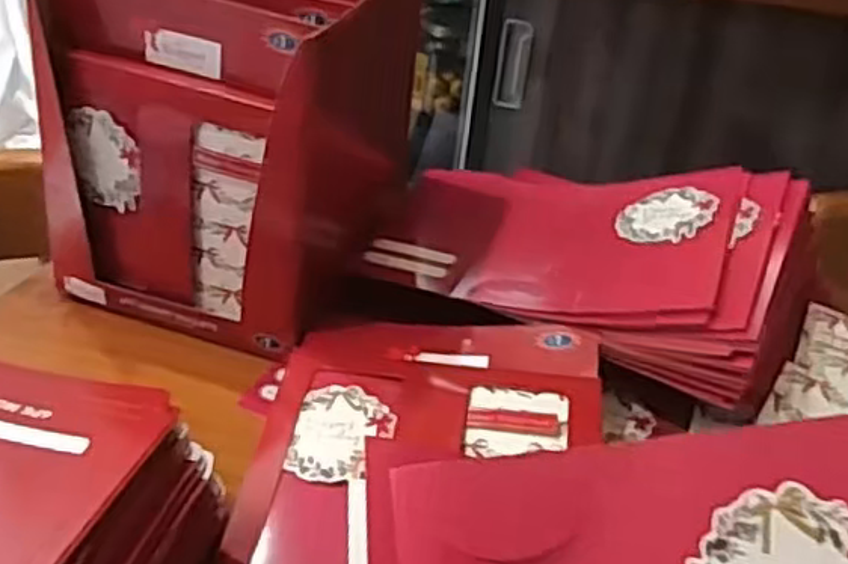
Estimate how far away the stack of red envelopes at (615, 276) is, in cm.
65.0
